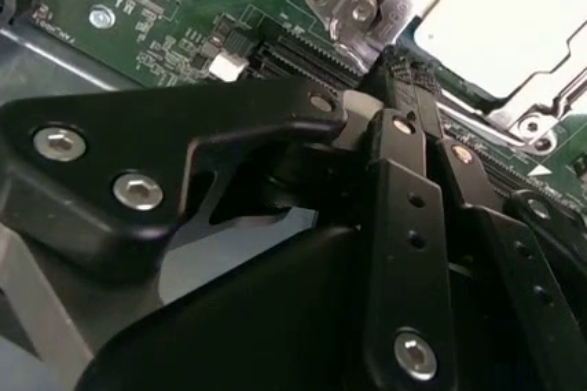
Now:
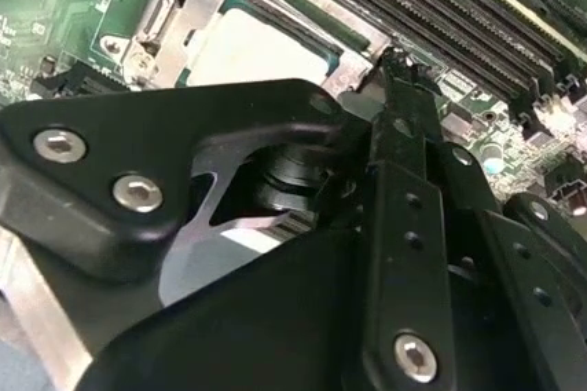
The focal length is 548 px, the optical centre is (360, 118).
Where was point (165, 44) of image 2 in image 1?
out of view
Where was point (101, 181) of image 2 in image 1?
on the gripper
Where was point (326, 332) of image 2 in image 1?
on the gripper
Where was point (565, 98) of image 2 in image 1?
out of view
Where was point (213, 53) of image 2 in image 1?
out of view
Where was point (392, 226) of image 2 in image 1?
on the gripper
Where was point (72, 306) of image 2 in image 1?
on the gripper
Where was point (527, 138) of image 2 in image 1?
out of view
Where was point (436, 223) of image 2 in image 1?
on the gripper
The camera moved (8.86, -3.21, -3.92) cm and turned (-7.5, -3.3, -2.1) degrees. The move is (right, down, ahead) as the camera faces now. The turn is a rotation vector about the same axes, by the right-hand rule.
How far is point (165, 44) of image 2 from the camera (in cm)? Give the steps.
In image 1: out of view, so can't triangulate
Depth by eye ~ 18.6 cm
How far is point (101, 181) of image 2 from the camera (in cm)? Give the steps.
In image 1: it moves with the camera, so can't triangulate
Depth by eye ~ 6.9 cm
